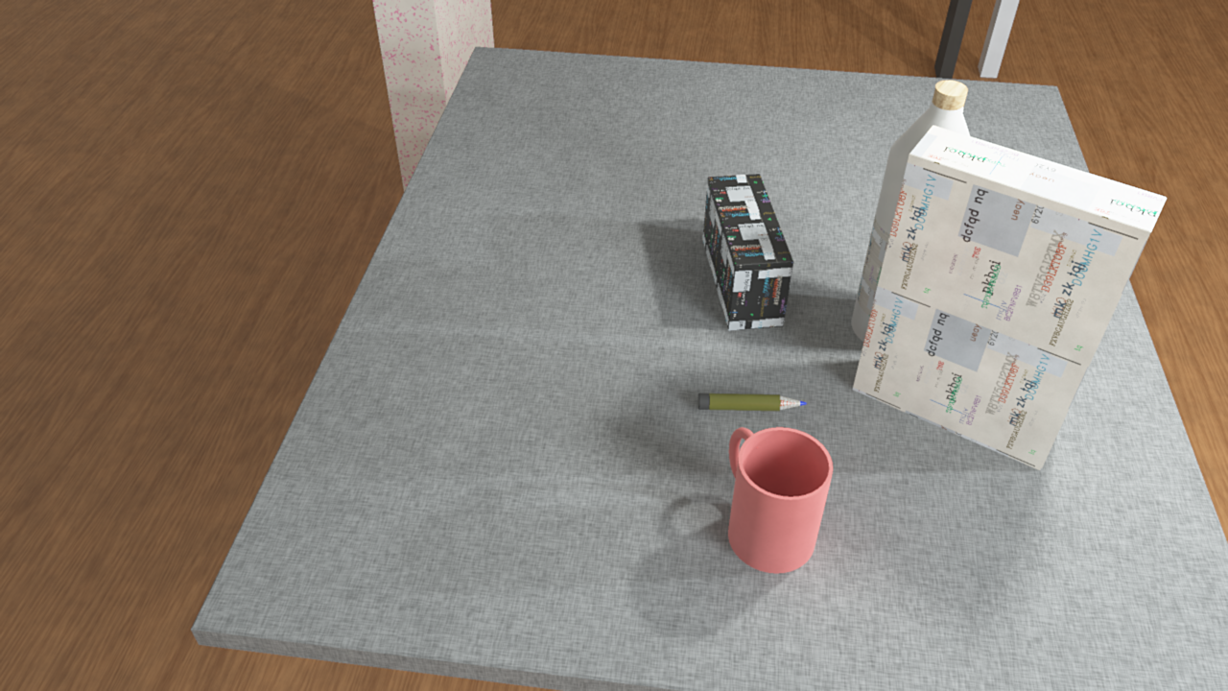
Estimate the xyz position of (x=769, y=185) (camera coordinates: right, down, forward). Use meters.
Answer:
(0.215, -0.221, 1.399)

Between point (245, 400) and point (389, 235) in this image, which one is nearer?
point (389, 235)

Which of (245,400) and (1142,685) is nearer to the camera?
(1142,685)

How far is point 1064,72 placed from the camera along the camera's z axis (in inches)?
123.68

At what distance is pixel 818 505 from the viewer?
2.918ft

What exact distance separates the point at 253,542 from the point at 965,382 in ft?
2.344

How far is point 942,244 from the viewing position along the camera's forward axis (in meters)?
0.941

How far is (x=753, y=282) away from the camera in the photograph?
1135mm

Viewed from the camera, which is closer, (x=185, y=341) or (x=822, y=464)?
(x=822, y=464)

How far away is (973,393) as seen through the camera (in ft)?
3.353

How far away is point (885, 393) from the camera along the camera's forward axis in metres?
1.089

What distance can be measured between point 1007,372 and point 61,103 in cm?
291.5

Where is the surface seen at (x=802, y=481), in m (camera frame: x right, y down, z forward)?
(0.178, 0.128, 0.957)

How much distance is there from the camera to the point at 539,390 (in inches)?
43.75

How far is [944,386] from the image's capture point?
1.038 metres

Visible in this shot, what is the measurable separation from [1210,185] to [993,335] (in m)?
2.161

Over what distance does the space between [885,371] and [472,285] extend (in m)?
0.500

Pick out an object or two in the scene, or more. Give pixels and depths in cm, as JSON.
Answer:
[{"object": "box", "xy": [998, 290], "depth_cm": 93.6}, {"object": "mug", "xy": [769, 517], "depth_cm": 88.7}]
